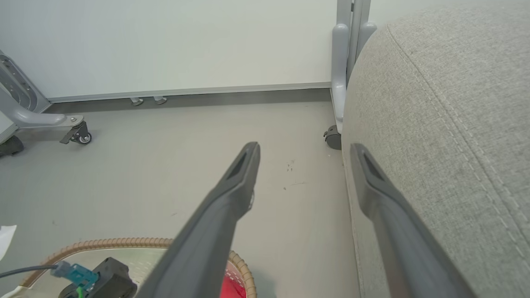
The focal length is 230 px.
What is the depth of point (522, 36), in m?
0.178
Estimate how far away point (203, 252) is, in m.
0.061
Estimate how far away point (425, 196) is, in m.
0.145
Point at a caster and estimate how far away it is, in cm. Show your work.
Location: (332, 136)
Opposite edges: (328, 129), (339, 149)
Span in the image = sqrt((339 - 328)^2 + (149 - 129)^2) = 23 px
Real span ≈ 5.8 cm
Depth = focal length * real span / span in the image = 230 * 5.8 / 23 = 58.0 cm
